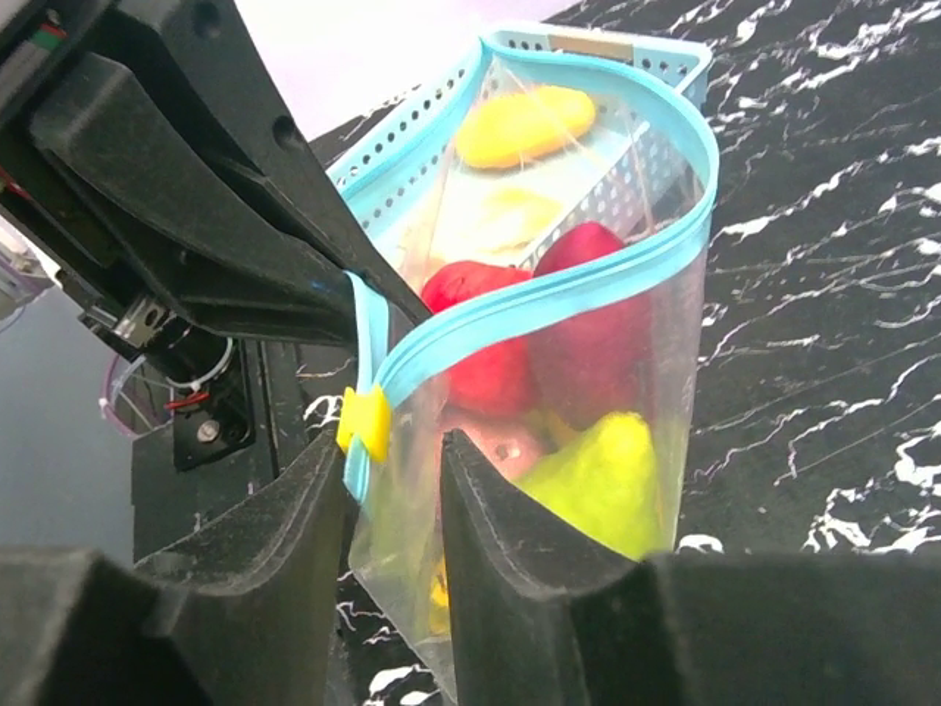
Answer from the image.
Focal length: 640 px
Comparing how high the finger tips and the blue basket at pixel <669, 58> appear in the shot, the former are lower.
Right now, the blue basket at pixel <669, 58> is 42.4 centimeters from the gripper tips.
